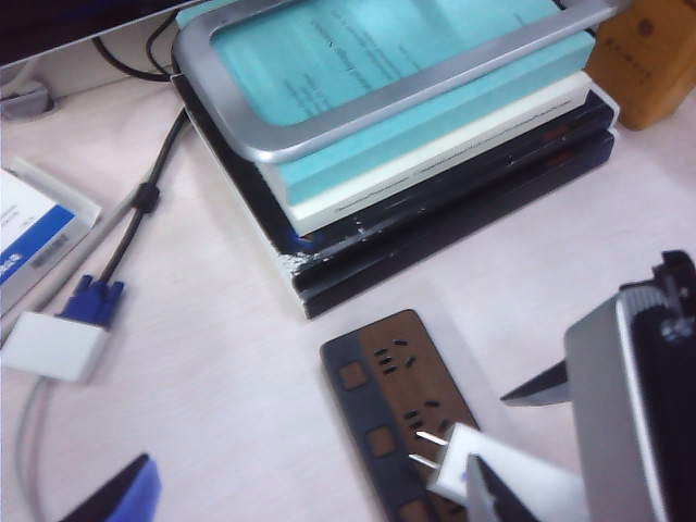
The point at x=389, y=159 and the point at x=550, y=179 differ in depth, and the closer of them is the point at x=389, y=159.
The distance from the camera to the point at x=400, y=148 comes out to 33.0 centimeters.
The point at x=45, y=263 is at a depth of 36.6 centimeters.
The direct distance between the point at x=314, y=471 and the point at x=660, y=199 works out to 34.6 centimeters.
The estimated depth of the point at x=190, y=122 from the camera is 44.5 centimeters.
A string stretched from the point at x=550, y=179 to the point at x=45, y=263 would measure 39.1 centimeters.
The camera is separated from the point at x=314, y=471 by 30.9 centimeters.
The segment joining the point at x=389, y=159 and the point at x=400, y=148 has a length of 1.0 centimeters.
